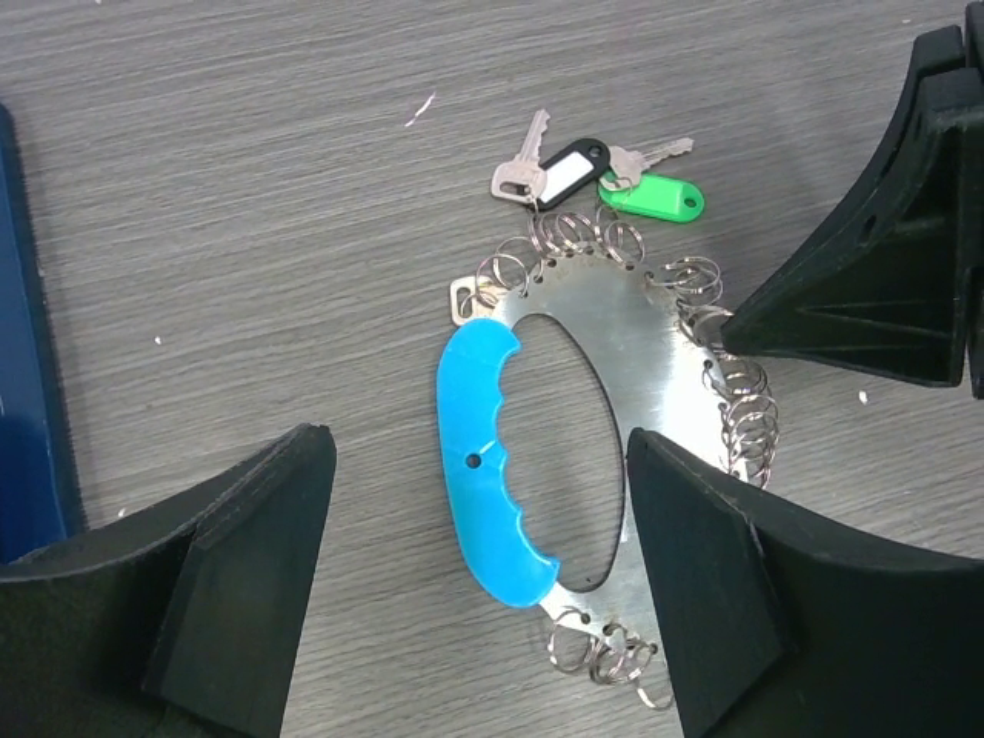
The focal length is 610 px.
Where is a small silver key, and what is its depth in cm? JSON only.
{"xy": [517, 180], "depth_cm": 27.8}
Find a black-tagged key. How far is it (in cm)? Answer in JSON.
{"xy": [581, 160], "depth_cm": 27.9}
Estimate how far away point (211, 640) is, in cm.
8.5
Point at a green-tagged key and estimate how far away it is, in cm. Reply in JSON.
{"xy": [664, 199], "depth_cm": 27.4}
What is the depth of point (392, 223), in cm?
27.2
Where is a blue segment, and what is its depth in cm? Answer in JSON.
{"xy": [514, 572], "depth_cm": 23.2}
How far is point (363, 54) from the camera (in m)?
0.295
